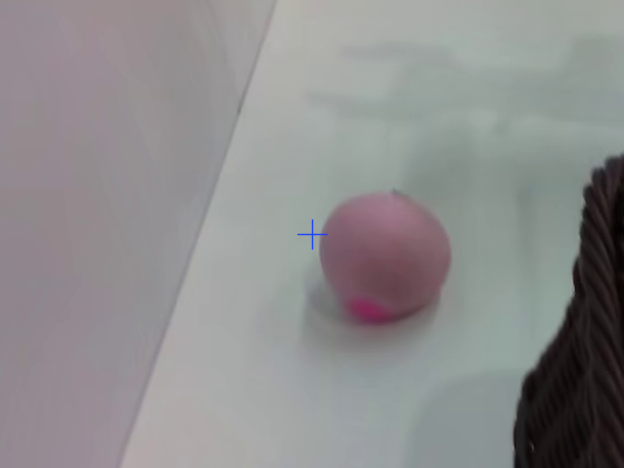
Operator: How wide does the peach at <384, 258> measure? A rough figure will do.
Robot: About 74 mm across.
